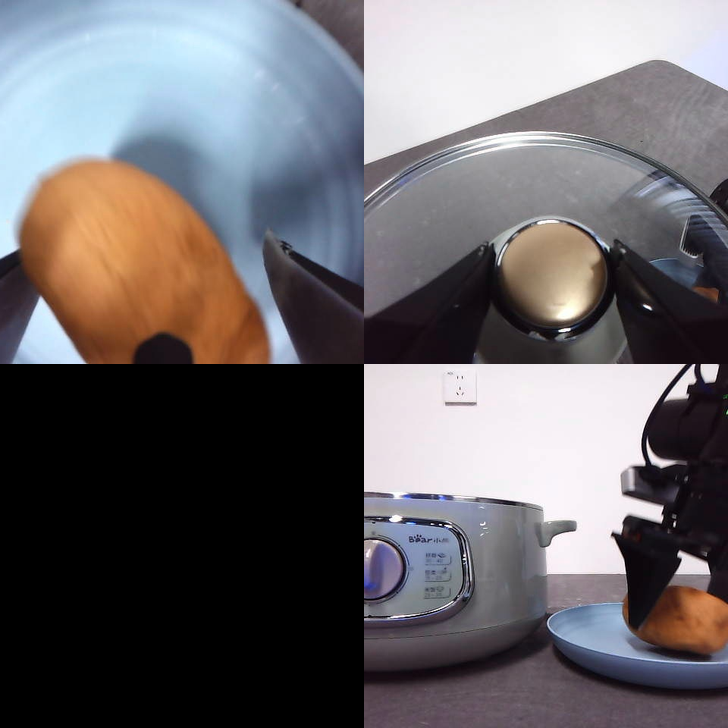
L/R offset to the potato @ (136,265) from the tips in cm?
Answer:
left: 0.5
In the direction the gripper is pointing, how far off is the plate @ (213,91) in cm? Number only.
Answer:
2.4
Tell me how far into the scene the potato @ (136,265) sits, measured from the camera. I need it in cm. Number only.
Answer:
9.0
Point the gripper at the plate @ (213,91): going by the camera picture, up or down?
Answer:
up
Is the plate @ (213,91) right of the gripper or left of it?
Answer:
right
